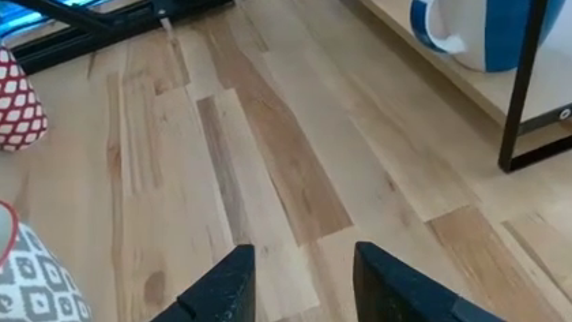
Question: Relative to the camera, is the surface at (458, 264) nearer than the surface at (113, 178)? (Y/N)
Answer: Y

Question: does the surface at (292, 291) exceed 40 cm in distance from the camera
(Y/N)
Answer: N

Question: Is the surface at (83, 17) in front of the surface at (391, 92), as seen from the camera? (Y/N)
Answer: N

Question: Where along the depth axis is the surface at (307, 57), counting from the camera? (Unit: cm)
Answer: approx. 49.9 cm

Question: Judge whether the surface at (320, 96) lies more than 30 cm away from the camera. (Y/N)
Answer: Y

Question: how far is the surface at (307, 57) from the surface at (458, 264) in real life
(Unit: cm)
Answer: approx. 29.3 cm

